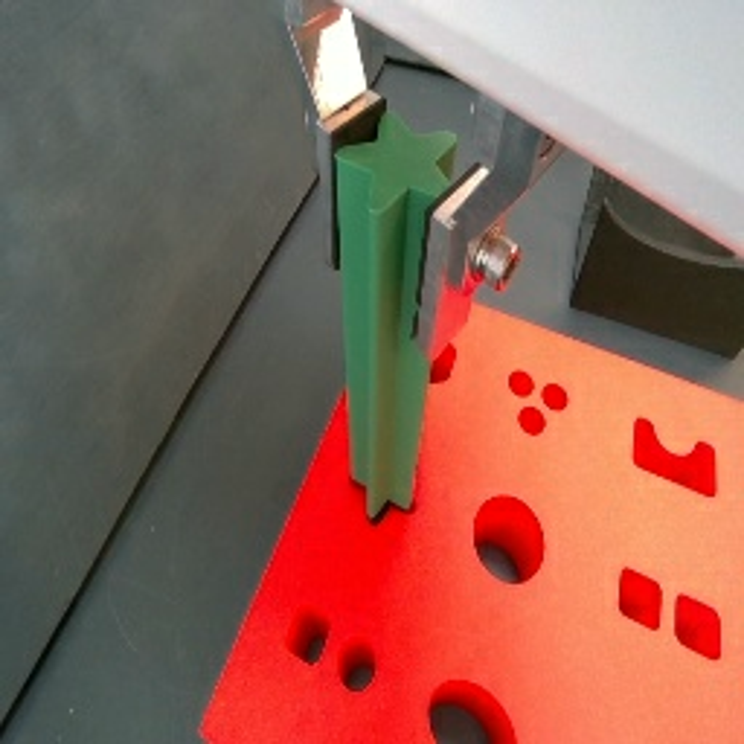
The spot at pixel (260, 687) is 5.0 cm above the tabletop.
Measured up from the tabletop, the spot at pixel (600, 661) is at 4.9 cm.
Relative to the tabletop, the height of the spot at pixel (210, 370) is 0.0 cm.
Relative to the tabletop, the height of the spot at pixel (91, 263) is 7.9 cm.
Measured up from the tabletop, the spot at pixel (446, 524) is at 4.9 cm.
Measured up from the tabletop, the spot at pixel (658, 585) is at 4.8 cm.
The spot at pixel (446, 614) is 4.9 cm above the tabletop.
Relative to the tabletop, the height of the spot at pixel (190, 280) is 3.7 cm.
